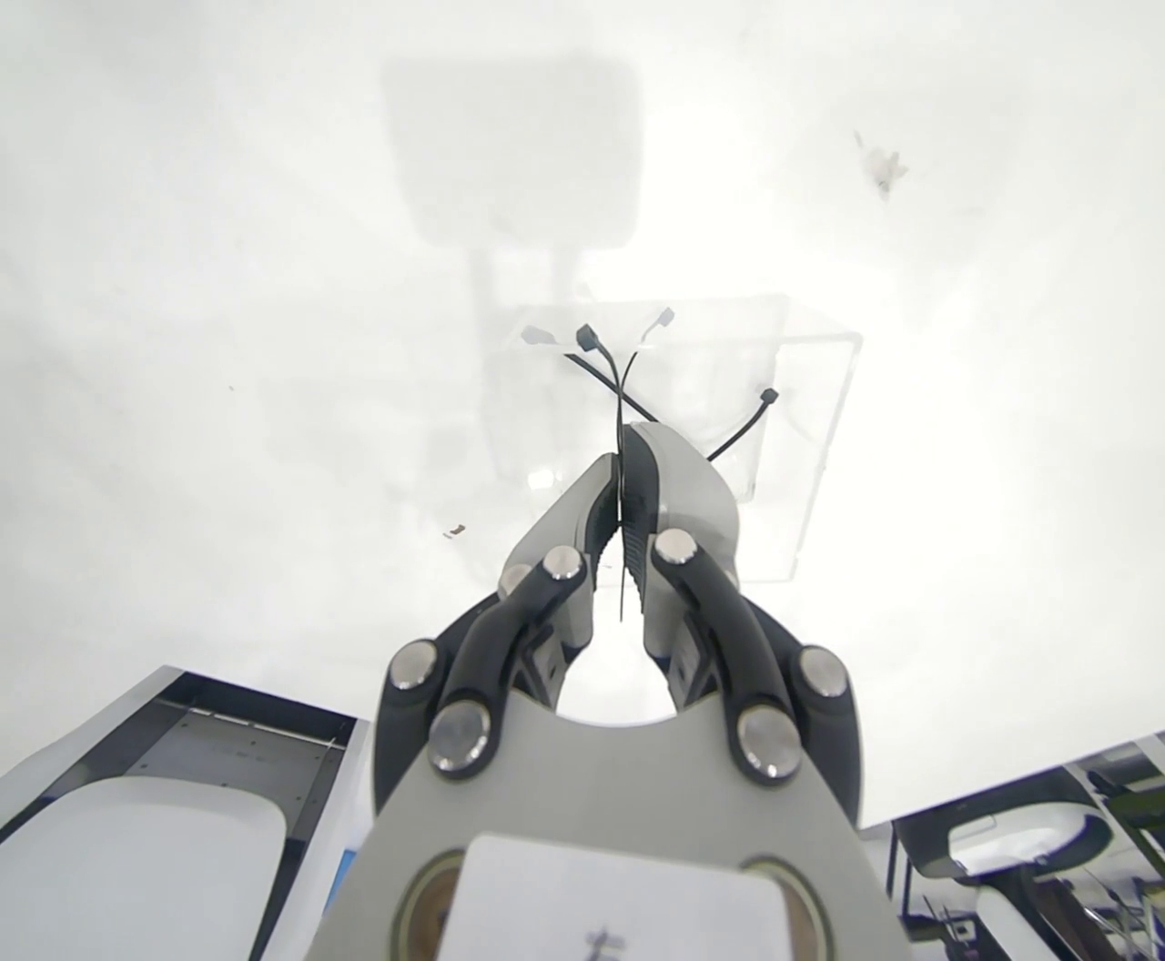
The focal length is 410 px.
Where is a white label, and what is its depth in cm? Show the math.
Position in the image: (528, 899)
Edge pixels: (454, 897), (783, 897)
Span in the image = 783 − 454 = 329 px
Real span ≈ 3.5 cm
Depth = focal length × real span ÷ span in the image = 410 × 3.5 ÷ 329 = 4.4 cm
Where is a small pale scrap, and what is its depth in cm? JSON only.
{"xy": [879, 165], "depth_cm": 11.6}
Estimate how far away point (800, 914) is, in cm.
4.4
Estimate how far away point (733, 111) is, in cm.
11.0
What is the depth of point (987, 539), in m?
0.196
